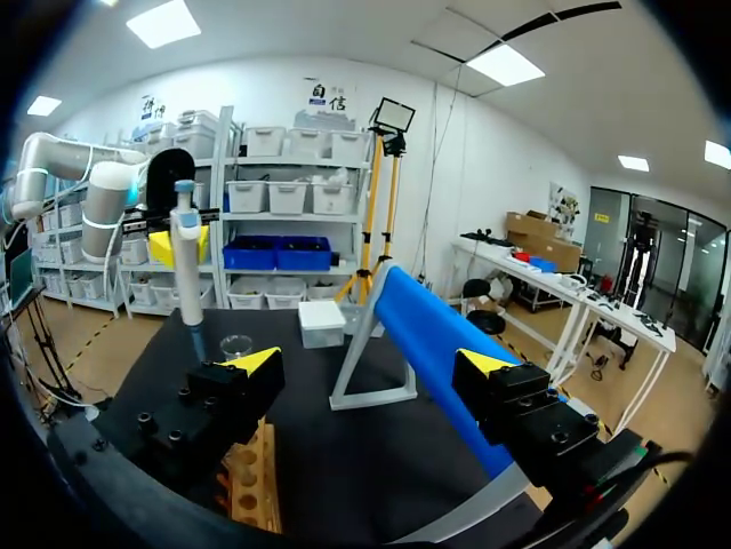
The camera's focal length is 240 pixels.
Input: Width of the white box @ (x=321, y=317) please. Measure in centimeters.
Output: Somewhere near 10.7 cm.
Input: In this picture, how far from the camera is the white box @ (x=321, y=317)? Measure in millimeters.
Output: Depth: 568 mm.
